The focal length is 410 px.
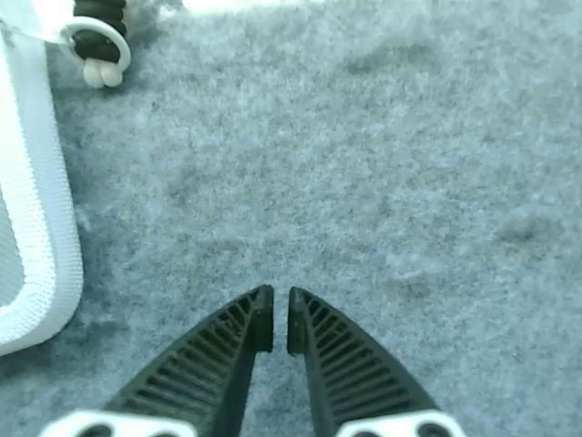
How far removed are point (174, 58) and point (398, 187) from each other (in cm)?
9.6

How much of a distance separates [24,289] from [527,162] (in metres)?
0.17

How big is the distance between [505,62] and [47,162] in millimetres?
162

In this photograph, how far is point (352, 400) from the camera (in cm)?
8.2

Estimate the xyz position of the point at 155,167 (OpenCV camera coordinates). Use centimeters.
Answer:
(-5.3, -1.8, 14.8)

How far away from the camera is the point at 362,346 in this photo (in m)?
0.10

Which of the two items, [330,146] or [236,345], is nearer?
[236,345]

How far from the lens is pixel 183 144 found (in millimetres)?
149

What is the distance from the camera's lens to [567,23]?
15.0 cm

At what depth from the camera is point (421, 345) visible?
135mm

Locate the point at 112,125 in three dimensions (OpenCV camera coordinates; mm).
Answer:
(-70, -35, 152)

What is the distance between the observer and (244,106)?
0.15 metres

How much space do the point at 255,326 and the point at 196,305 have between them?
38 mm

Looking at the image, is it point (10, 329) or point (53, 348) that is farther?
point (53, 348)

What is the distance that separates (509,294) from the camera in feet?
0.45

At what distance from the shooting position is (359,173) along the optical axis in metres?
0.14

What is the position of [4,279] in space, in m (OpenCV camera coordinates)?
(-0.105, 0.021, 0.144)

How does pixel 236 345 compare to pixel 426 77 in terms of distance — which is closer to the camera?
pixel 236 345

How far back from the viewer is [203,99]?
0.15 meters

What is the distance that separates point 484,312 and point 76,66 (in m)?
0.17

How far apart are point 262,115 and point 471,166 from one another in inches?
3.01
